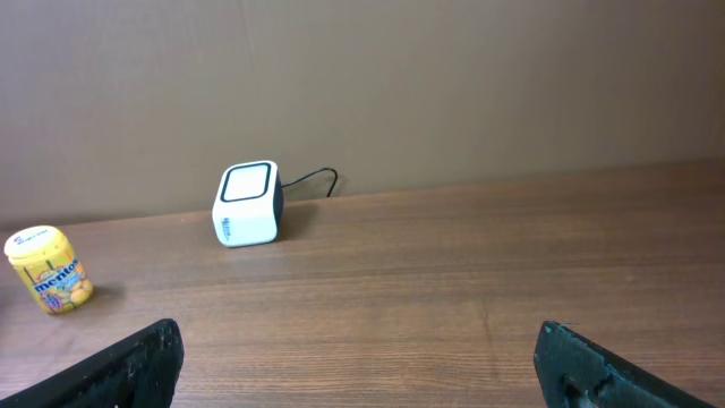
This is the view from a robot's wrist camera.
The spot at pixel (325, 136) closer than the spot at pixel (419, 385)?
(1) No
(2) Yes

1

Along the viewing direction, how far away is the spot at pixel (165, 127)?
(1) 370mm
(2) 216mm
(3) 635mm
(4) 1090mm

3

From where this photo was taken, how far away is the spot at pixel (460, 39)?
(1) 534mm
(2) 861mm
(3) 1389mm

1

Relative to the spot at pixel (339, 354), how far back does the spot at pixel (335, 205) sit?
(1) 516mm
(2) 283mm
(3) 1717mm
(4) 942mm

2

